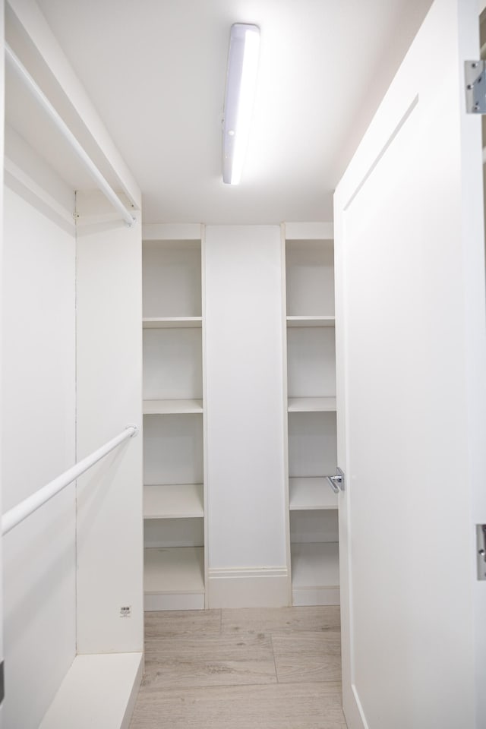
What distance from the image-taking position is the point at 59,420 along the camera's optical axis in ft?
5.43

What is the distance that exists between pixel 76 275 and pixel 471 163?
1.64 m

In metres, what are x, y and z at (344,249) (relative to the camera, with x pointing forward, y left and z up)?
(1.50, -0.38, 0.43)

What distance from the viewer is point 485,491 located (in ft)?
2.27

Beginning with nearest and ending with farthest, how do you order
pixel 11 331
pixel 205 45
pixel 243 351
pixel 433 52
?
1. pixel 433 52
2. pixel 205 45
3. pixel 11 331
4. pixel 243 351

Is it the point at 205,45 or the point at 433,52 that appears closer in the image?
the point at 433,52

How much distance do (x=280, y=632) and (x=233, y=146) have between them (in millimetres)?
2350

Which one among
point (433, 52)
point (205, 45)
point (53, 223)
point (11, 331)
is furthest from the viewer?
point (53, 223)

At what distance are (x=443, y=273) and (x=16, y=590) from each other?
1.54 m

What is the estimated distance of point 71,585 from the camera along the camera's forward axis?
69.4 inches

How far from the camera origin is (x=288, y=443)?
2.81 m

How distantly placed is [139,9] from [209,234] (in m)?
1.53

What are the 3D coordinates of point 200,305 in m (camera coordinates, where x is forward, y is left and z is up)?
(2.80, 0.30, 0.41)

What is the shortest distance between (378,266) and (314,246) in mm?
1621

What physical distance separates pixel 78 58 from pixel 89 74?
60 millimetres

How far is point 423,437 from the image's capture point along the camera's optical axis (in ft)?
2.90

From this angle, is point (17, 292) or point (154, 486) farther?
point (154, 486)

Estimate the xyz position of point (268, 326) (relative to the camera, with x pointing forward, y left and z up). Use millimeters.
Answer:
(2490, -159, 234)

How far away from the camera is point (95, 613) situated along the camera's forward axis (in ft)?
5.96

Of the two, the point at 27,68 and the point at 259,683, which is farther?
the point at 259,683

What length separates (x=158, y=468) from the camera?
2.80 m

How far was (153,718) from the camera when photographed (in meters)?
1.62

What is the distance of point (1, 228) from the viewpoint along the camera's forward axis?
2.59ft
